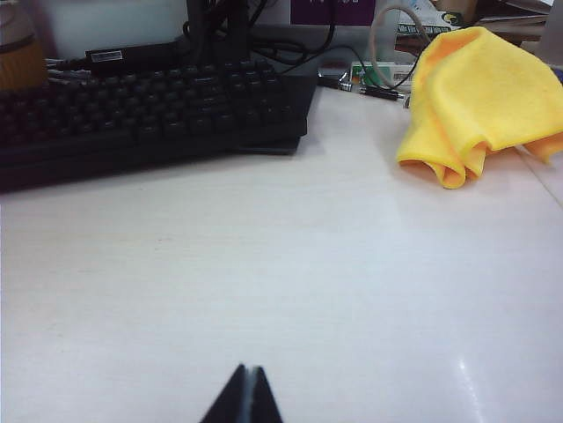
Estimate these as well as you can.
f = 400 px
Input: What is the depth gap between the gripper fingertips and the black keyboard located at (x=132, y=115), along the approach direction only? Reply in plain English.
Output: The black keyboard located at (x=132, y=115) is 0.325 meters ahead.
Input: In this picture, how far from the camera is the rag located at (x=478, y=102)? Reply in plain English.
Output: Depth: 0.374 meters.
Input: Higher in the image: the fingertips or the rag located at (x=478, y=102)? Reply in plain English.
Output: In the image, the rag located at (x=478, y=102) appears higher than the fingertips.
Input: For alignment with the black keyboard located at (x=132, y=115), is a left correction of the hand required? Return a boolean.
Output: true
